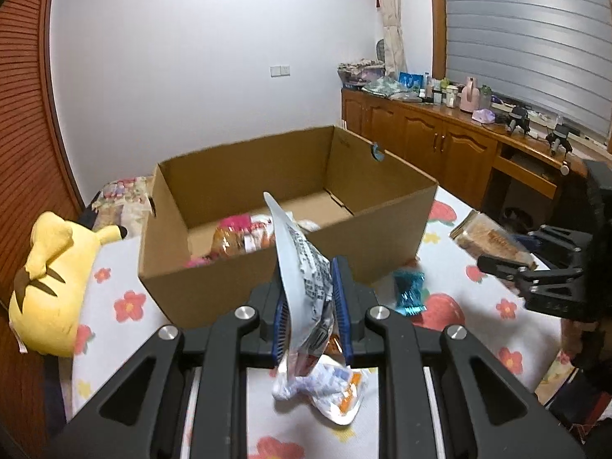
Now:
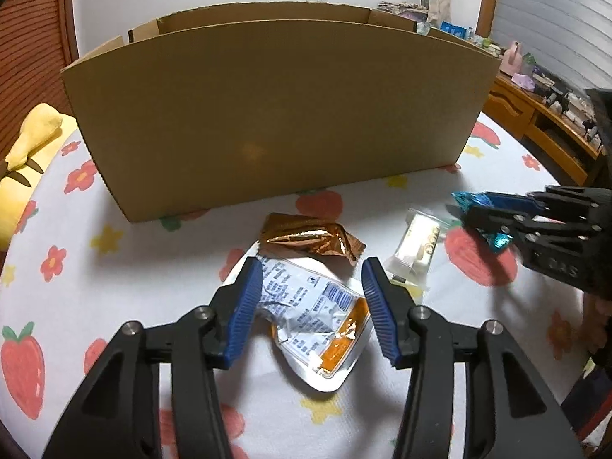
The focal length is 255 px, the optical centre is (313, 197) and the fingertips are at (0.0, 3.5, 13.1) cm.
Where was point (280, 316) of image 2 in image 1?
[312, 390]
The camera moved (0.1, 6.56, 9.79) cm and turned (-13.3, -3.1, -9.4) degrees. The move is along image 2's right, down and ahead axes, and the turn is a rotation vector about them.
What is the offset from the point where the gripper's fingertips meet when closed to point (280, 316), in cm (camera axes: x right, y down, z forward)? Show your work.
Same point in image 1: (312, 390)
Lens distortion: too large to triangulate
Depth ≈ 11.1 cm
Right of the camera ≈ -1.6 cm
Down from the camera ≈ 5.6 cm
From the fingertips = (right, down, depth) - fingertips = (-1.6, 5.6, 11.1) - (0.0, 3.5, 13.1) = (-1.6, 2.1, -2.0) cm
Between the fingers? maybe
